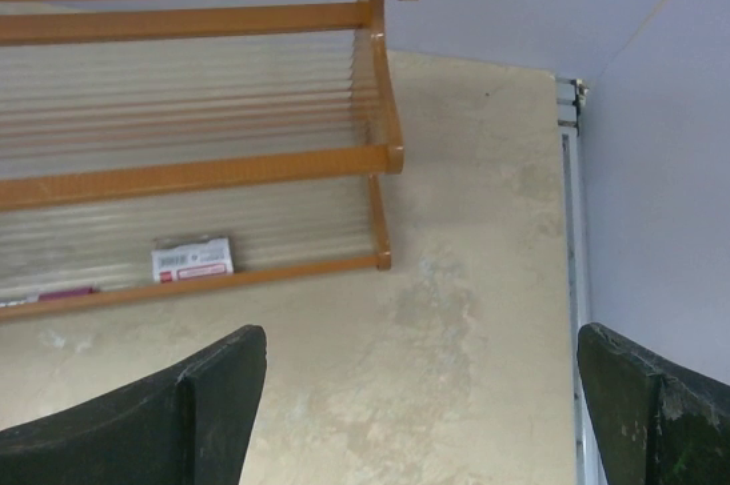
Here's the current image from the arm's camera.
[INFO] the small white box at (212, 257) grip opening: 3.1 centimetres
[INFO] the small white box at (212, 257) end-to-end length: 6.8 centimetres
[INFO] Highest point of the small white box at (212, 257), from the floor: 2.3 centimetres
